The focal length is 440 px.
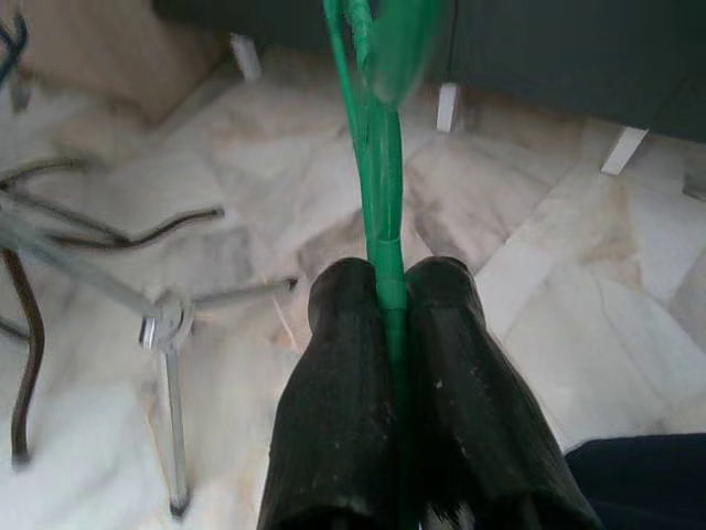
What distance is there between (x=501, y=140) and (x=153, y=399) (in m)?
0.901

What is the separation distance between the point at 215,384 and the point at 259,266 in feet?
0.810

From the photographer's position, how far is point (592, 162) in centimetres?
96.9

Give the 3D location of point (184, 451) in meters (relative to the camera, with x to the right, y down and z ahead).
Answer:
(-0.286, 0.304, 0.747)

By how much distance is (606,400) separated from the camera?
741 mm

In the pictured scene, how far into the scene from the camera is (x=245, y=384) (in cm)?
79.5

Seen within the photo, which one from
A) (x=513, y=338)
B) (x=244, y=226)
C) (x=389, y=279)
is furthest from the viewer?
(x=244, y=226)

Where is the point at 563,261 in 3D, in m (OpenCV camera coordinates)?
(0.405, -0.017, 0.868)

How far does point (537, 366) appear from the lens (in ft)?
2.556

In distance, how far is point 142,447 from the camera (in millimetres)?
755

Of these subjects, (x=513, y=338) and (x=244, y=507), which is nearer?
(x=244, y=507)

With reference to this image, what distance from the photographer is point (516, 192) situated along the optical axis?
0.948m

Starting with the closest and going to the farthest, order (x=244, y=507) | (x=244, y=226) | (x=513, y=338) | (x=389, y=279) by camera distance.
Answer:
(x=389, y=279), (x=244, y=507), (x=513, y=338), (x=244, y=226)

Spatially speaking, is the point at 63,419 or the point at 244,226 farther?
the point at 244,226

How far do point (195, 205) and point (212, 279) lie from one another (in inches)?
8.09

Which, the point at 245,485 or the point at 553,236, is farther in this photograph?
the point at 553,236

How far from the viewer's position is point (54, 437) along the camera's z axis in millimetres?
782

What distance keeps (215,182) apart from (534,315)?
2.448 feet

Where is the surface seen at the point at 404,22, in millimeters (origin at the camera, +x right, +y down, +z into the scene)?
(9, -46, 83)

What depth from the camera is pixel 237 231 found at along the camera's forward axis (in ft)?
3.150

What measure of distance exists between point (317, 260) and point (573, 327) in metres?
0.498

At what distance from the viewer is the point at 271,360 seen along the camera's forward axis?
814 millimetres

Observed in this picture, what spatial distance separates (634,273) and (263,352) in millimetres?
716
